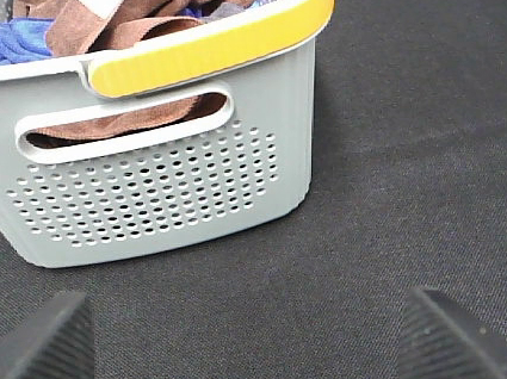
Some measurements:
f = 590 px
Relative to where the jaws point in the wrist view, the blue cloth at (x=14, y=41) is 4 mm up.
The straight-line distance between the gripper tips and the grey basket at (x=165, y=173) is 262 mm.
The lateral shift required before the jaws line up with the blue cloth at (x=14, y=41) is 186 mm to the left.
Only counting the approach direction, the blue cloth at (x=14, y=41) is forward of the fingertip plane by 404 mm.
